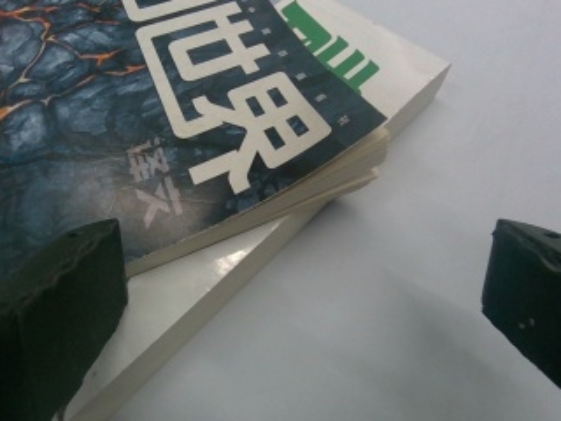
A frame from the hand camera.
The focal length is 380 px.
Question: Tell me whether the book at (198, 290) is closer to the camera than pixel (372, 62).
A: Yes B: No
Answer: A

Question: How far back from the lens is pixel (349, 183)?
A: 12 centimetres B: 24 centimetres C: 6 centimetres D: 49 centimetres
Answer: A

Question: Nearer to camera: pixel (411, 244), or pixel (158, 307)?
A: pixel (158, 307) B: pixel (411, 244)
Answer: A

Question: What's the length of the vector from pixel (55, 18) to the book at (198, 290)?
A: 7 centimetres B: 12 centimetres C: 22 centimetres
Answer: B

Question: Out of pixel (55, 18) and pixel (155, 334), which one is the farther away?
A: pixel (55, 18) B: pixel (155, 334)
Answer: A

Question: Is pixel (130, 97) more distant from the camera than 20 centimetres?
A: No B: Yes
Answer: A

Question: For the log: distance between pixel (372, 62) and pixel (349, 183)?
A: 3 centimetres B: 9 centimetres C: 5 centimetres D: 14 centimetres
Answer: C

